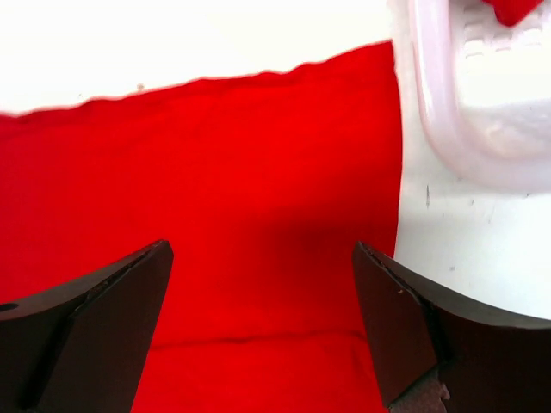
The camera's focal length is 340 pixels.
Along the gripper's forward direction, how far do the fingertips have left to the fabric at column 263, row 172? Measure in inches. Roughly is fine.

4

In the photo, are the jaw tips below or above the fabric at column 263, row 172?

below

